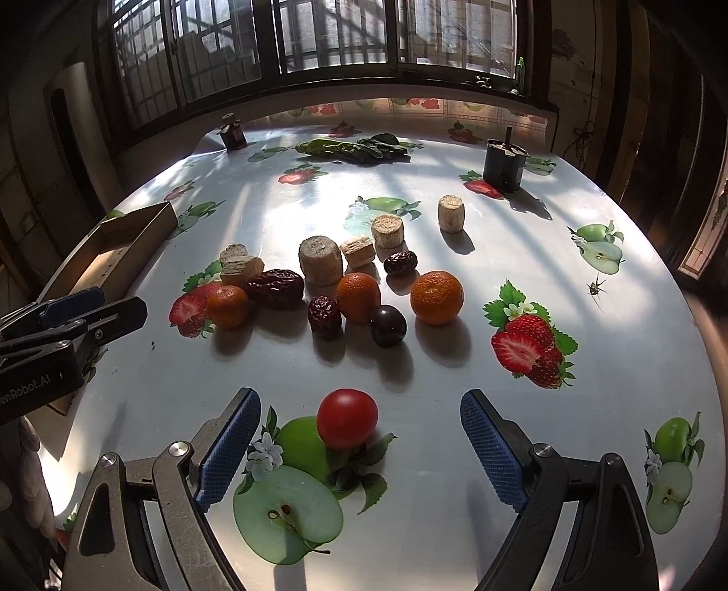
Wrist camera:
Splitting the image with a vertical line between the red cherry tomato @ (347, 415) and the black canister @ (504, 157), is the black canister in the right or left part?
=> right
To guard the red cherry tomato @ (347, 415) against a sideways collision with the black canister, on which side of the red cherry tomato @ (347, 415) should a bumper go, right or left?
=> right
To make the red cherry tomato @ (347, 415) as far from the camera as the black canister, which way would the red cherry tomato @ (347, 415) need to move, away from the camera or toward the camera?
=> away from the camera
